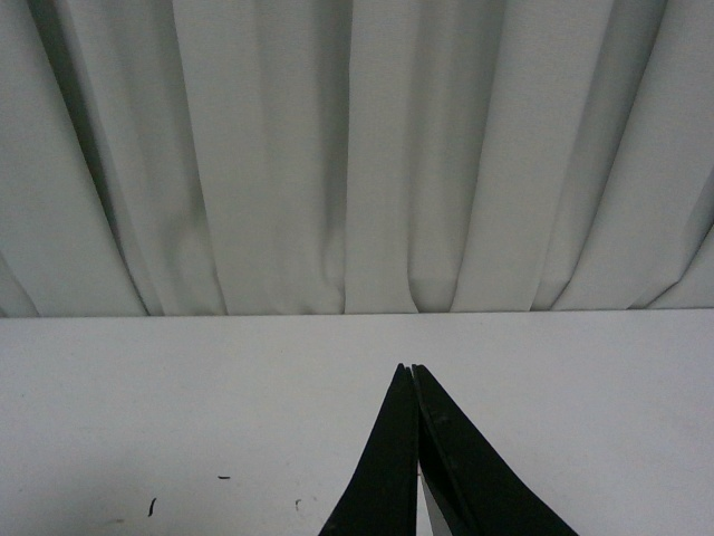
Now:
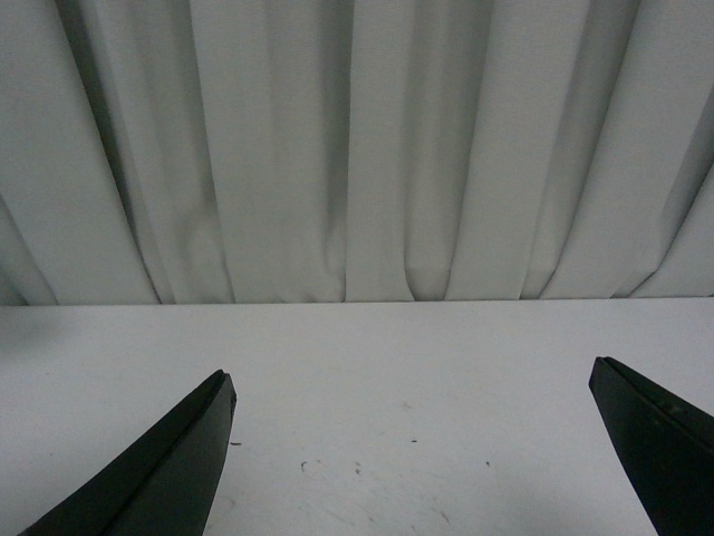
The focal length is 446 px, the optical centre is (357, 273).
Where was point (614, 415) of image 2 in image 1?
on the gripper
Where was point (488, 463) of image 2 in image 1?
hidden
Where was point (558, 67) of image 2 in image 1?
[579, 62]
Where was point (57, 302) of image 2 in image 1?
[38, 313]
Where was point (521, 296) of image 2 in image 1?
[532, 308]
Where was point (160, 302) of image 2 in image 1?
[147, 313]
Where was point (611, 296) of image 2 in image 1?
[628, 307]
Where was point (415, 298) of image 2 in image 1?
[419, 310]
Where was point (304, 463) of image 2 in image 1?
[298, 501]
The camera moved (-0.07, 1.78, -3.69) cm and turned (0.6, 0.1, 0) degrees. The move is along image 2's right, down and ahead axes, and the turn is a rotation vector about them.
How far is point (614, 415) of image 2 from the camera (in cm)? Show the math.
In image 1: it moves with the camera, so can't triangulate
Depth ≈ 9.2 cm
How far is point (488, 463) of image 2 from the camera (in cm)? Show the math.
In image 1: hidden, so can't triangulate
Depth ≈ 37.6 cm
